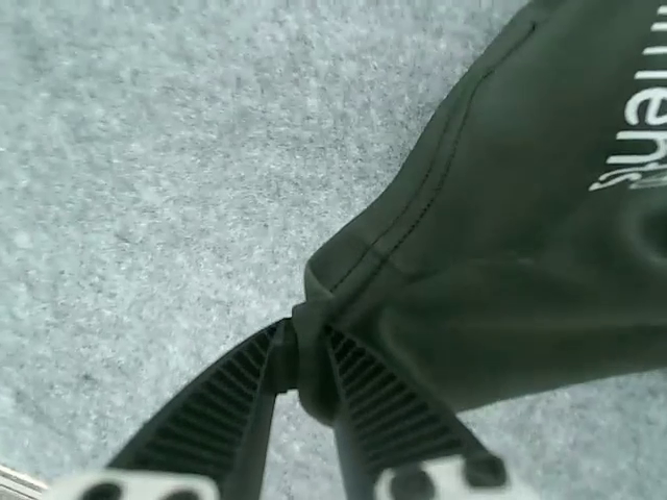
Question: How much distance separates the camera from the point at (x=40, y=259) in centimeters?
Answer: about 24.7 cm

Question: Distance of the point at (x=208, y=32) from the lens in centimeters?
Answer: about 21.1 cm

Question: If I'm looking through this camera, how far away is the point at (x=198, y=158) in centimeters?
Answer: about 22.4 cm

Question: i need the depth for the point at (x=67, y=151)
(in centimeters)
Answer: about 23.4 cm

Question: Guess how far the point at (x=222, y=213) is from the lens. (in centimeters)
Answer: about 22.7 cm

